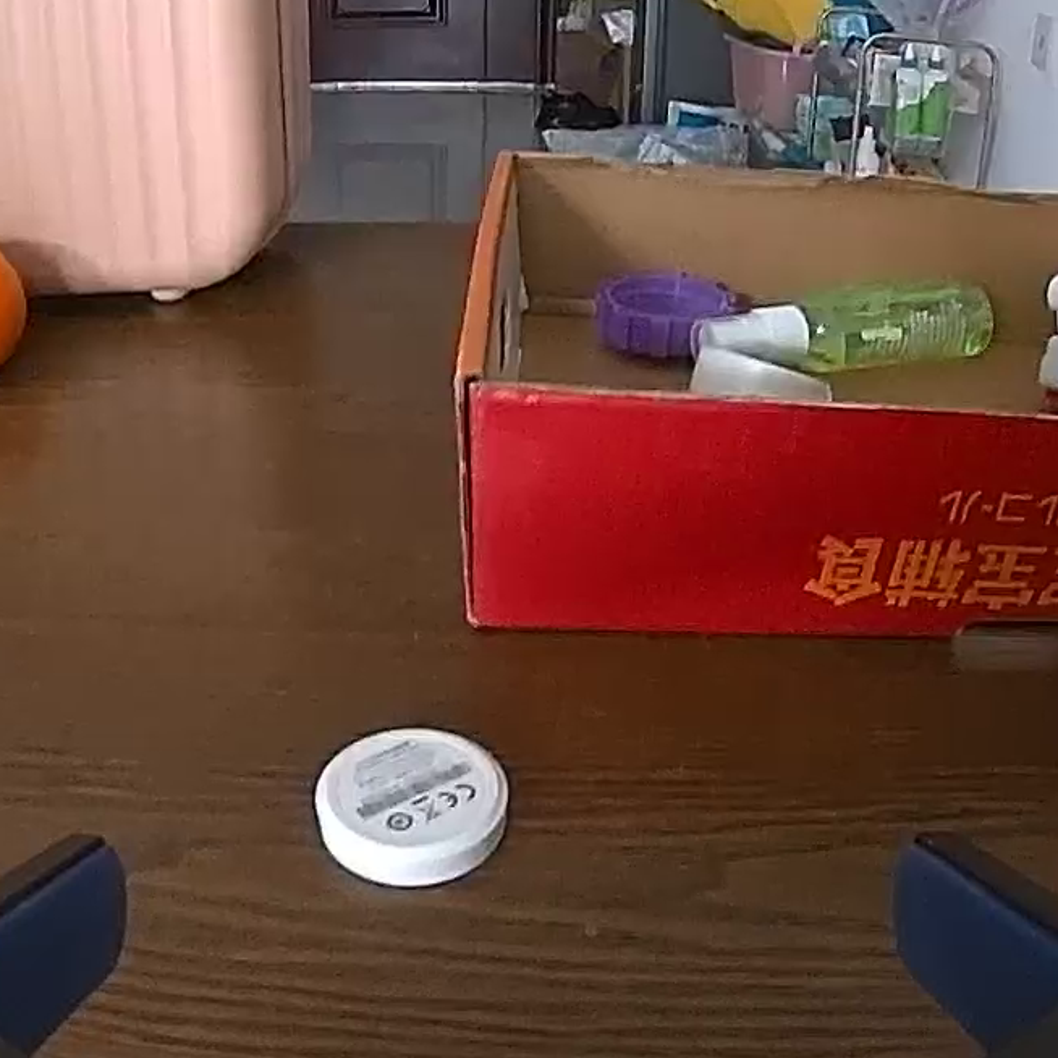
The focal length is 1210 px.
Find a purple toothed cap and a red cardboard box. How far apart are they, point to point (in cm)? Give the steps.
Purple toothed cap: at (649, 313), depth ≈ 45.3 cm
Red cardboard box: at (927, 502), depth ≈ 28.6 cm
Difference across the image ≈ 9.3 cm
Depth difference = 45.3 − 28.6 = 16.7 cm
Straight-line distance = √(difference across the image² + depth difference²) = √(9.3² + 16.7²) = 19.1 cm
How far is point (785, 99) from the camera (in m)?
2.438
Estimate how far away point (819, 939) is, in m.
0.230
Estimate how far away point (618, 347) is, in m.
0.463
